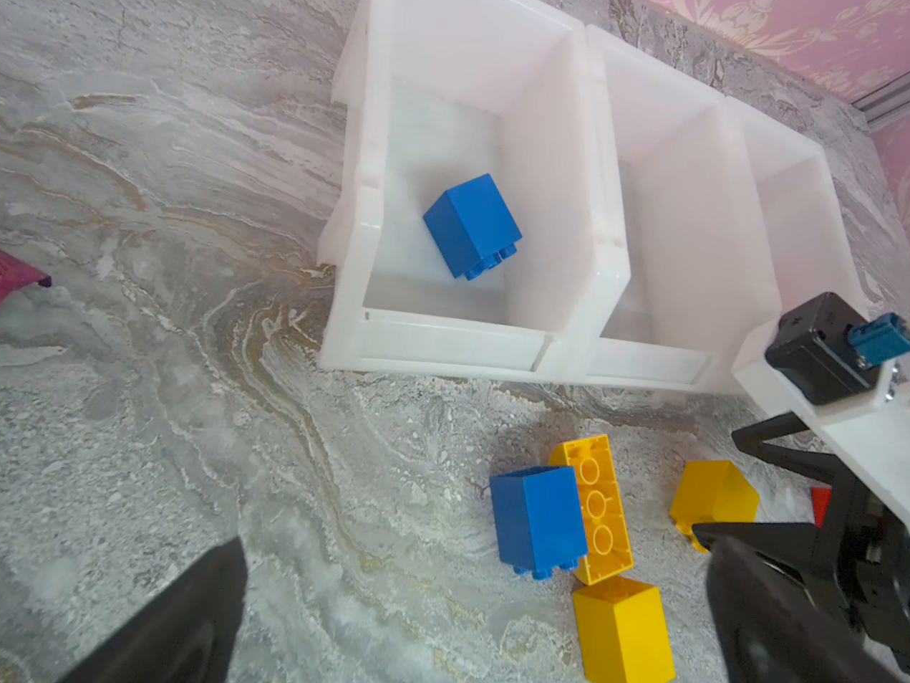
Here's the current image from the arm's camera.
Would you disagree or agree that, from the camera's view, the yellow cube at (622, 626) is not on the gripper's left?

agree

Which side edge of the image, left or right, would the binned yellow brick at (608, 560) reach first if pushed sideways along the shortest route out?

right

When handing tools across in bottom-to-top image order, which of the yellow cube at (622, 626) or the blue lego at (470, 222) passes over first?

the yellow cube

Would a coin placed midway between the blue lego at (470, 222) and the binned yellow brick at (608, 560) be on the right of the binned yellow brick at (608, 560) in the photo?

no

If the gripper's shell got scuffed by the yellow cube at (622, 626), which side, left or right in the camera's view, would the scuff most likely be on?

right

